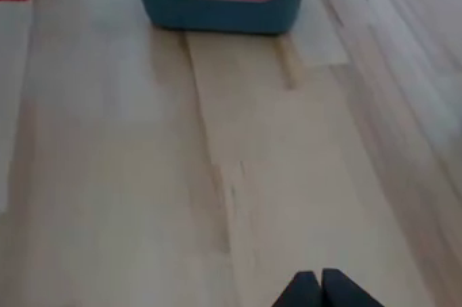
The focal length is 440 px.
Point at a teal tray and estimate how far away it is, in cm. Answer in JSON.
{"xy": [178, 12], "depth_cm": 37.9}
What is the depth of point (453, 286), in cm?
26.5
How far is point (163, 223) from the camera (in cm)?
28.4
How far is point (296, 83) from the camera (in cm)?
36.4
